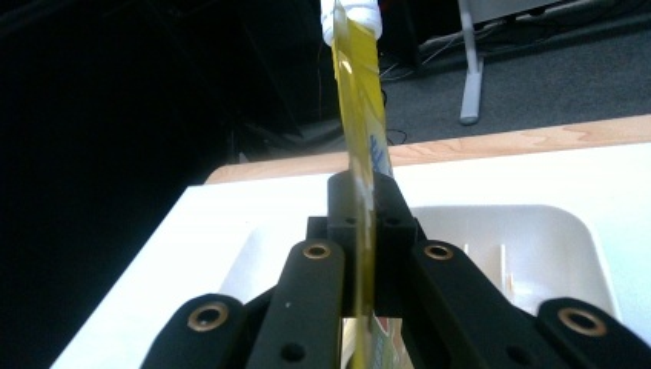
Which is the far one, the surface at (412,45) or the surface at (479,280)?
The surface at (412,45)

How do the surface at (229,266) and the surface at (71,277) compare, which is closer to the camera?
The surface at (229,266)

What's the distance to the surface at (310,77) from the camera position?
Approx. 167.4 cm

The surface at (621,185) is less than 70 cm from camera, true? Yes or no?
Yes

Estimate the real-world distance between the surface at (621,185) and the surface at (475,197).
Approx. 11.4 cm

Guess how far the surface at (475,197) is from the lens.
Approx. 33.3 cm

